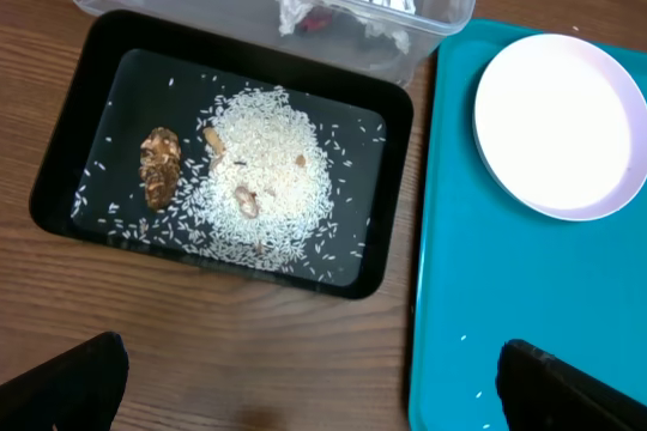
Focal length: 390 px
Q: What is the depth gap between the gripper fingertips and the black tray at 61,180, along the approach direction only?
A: 21.4 centimeters.
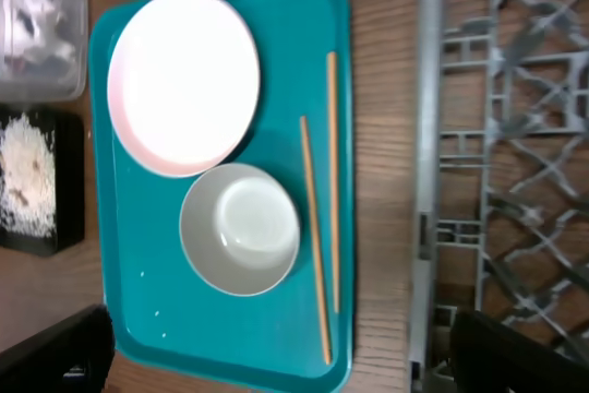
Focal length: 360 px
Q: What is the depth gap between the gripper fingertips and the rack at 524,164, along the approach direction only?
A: 18.9 centimeters.
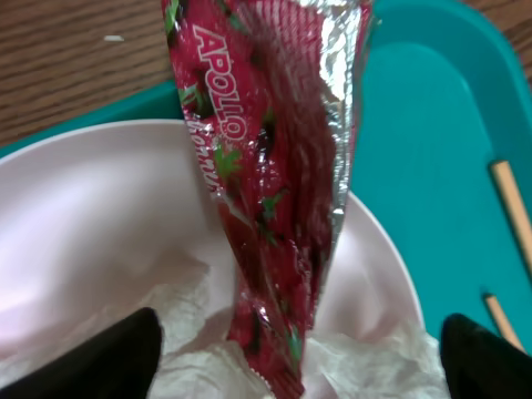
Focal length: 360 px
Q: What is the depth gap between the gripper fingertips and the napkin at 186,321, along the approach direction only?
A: 2.6 centimeters.
